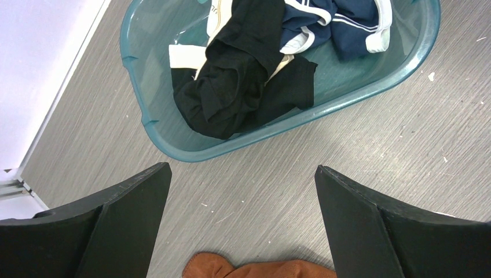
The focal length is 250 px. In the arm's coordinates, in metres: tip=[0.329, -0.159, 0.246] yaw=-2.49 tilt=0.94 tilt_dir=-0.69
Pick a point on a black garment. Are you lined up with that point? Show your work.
Black garment: at (227, 103)
Where the gripper would land if it went straight down: (290, 157)
Error right in the picture ≈ -0.055 m
Error up in the picture ≈ 0.063 m
Picture right, in the arm's axes = (cos(yaw), sin(yaw)) = (cos(-2.49), sin(-2.49)) = (-0.795, -0.606)
Picture up, in the arm's axes = (-sin(yaw), cos(yaw)) = (0.606, -0.795)
Move = error right × picture right + error up × picture up = -0.055 × (-0.795, -0.606) + 0.063 × (0.606, -0.795) = (0.082, -0.017) m
Target = tip + move = (0.329, -0.159) + (0.082, -0.017) = (0.411, -0.176) m
Length of the move = √(0.082² + (-0.017)²) = 0.084 m
Lined up (within 0.02 m)? 0.084 ≥ 0.02, so no
